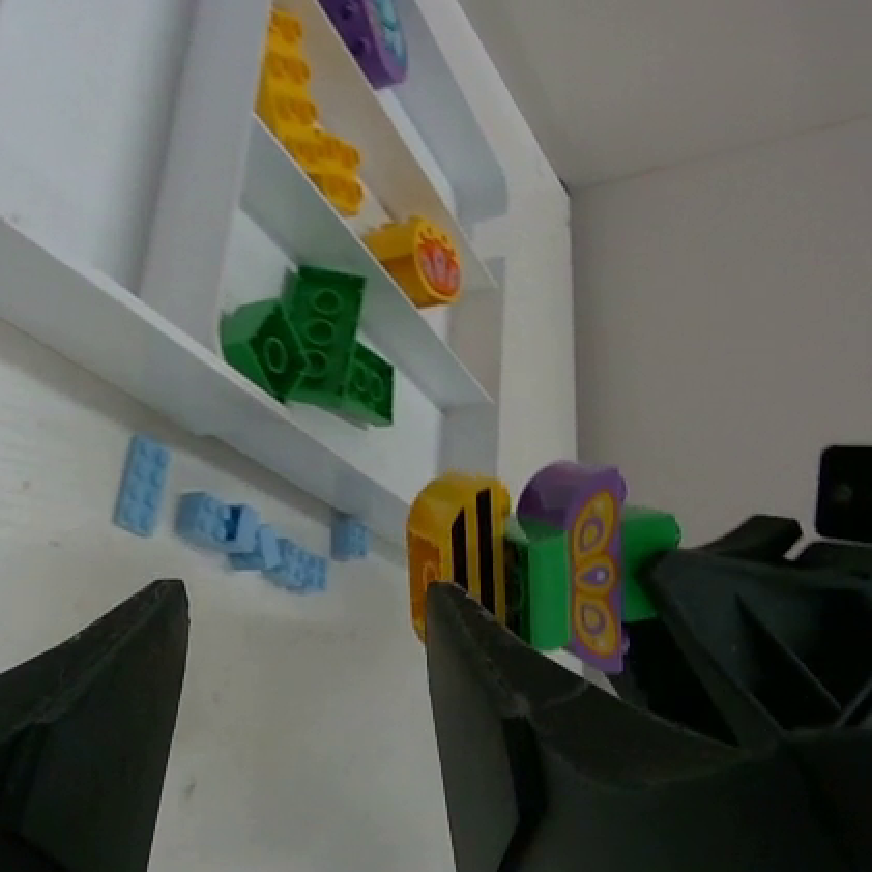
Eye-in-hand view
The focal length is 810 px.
How far does the TCP still need to travel forward to reach the level of the green brick at (535, 547)?
=> Around 0.052 m to go.
I'm aiming for the green brick at (535, 547): left or right from here?
=> From what I can see, right.
Operator question: is the purple brick at (576, 498) to the gripper's left in this view? Reply YES or NO.
=> NO.
